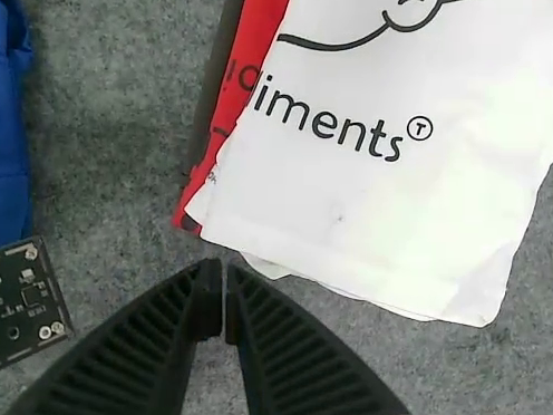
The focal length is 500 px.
1. Can you measure the red shirt seen at (x=264, y=5) to the point at (x=44, y=391) in millimetres? Digits only.
206
2. How far off is the red shirt seen at (x=264, y=5) from whoever took this picture in millimetres? Digits only.
242
3. Pick the nearer of the point at (x=494, y=367) and the white shirt seen at (x=414, y=136).
white shirt seen at (x=414, y=136)
4. Estimate depth: the point at (x=496, y=228). (Unit: millimetres) Digits only.
236
5. Which one is closer up, the point at (x=3, y=344) or the point at (x=341, y=249)?
point at (x=3, y=344)
